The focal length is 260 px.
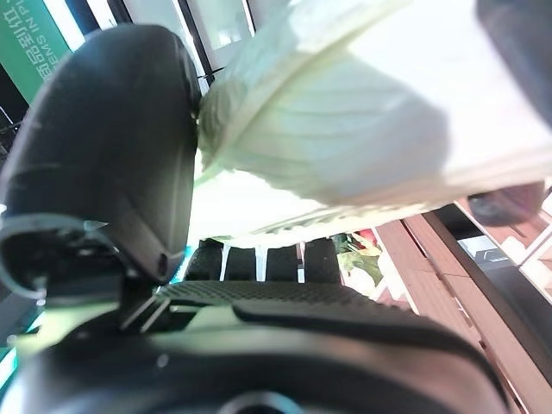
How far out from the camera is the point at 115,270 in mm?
51

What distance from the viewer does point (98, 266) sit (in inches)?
2.01

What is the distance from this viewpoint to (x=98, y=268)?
0.168ft

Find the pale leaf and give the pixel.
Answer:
[345, 129]
